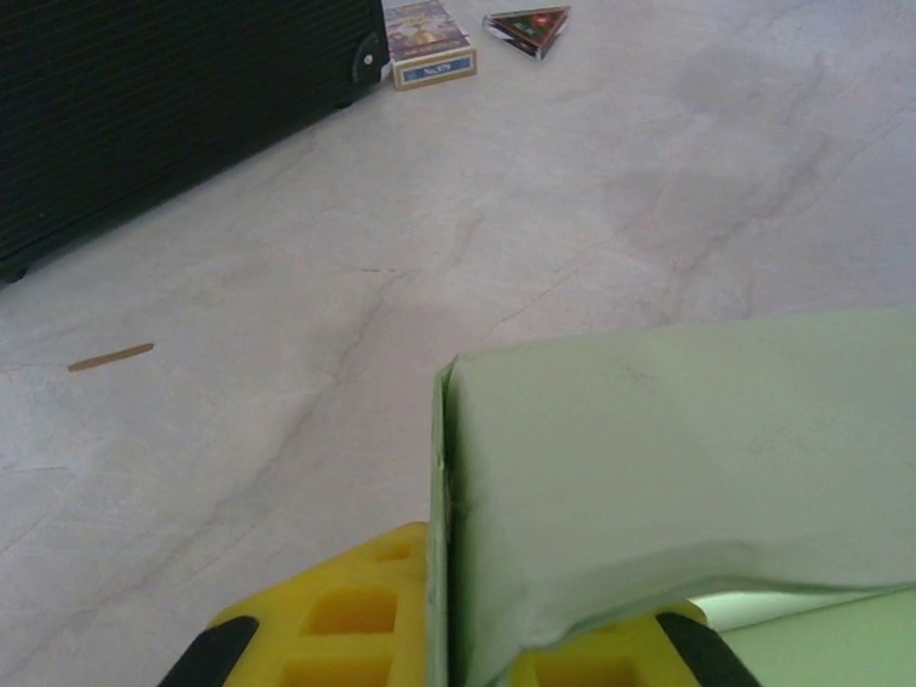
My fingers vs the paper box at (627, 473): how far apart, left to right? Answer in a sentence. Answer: Centering the tool tip on the paper box at (627, 473) calls for a sideways translation of 1.0in to the right.
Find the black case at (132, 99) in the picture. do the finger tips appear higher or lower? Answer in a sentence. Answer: The finger tips are lower in the picture.
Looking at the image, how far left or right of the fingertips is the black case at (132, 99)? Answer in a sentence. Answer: To line the gripper up with the black case, it needs to move 6.3in to the left.
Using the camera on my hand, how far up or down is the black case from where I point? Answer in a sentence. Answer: In the gripper's frame, the black case sits relative to its pointing line, up or down, at 2.4in up.
